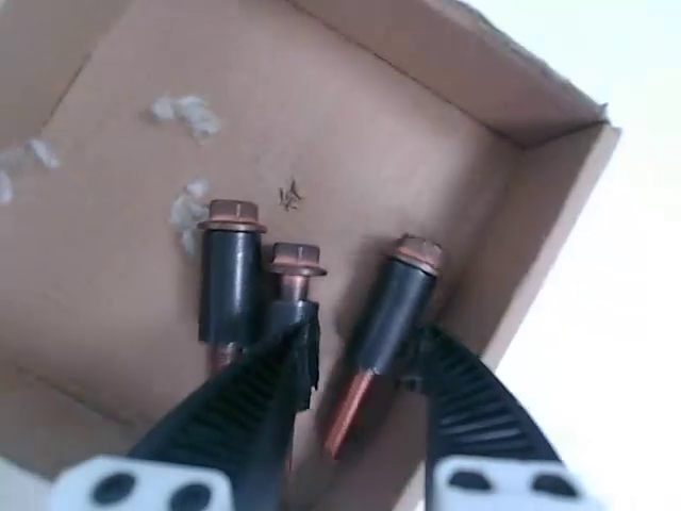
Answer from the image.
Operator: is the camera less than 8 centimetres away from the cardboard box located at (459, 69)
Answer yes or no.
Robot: no
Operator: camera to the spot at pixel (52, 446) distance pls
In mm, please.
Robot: Depth: 126 millimetres.
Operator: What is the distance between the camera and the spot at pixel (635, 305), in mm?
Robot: It's about 184 millimetres away.
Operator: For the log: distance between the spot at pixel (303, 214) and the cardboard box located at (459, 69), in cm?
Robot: Straight line: 6.9 centimetres.
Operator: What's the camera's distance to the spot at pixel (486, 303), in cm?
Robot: 14.1 centimetres from the camera.
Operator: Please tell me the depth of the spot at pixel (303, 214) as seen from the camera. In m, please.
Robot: Somewhere near 0.165 metres.
